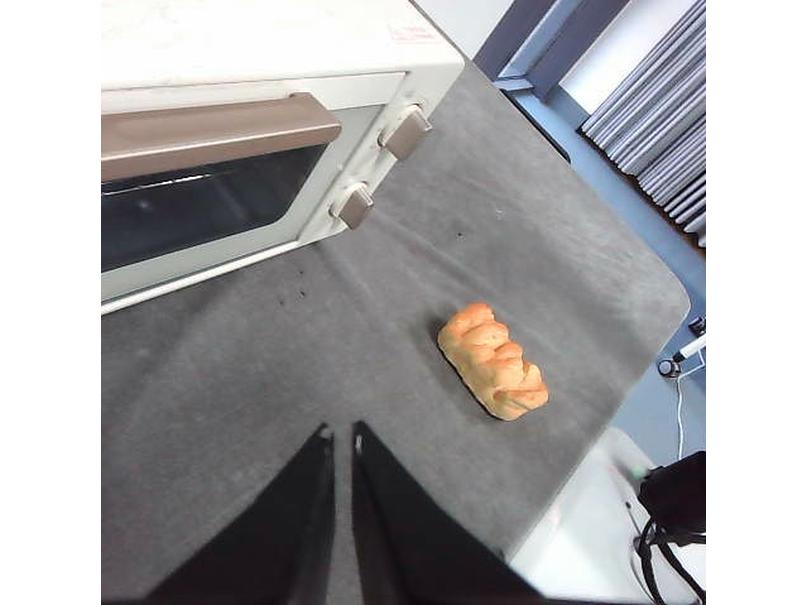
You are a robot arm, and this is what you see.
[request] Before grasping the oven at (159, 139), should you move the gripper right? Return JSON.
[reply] {"result": false}
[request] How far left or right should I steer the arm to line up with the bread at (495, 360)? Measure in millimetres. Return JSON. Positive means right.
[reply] {"right_mm": 126}
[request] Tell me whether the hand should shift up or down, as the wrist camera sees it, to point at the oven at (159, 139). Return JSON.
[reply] {"result": "up"}
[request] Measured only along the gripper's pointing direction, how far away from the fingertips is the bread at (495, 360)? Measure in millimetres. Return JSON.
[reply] {"result_mm": 330}
